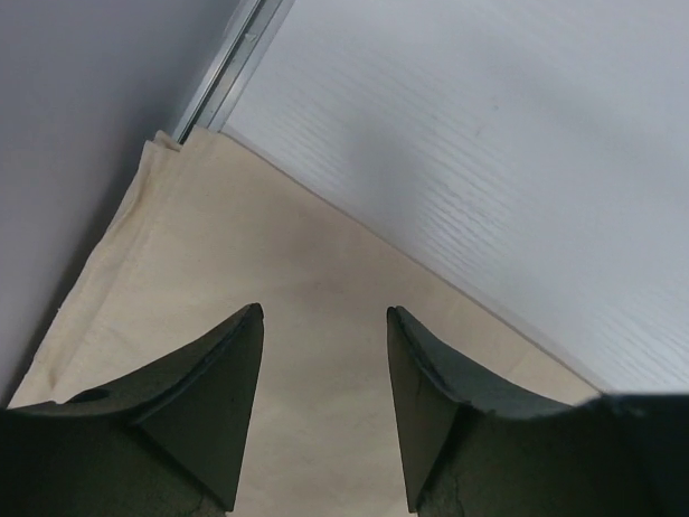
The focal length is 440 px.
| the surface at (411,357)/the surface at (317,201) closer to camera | The surface at (411,357). |
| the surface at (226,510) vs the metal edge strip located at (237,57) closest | The surface at (226,510). |
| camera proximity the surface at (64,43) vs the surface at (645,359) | The surface at (64,43). |
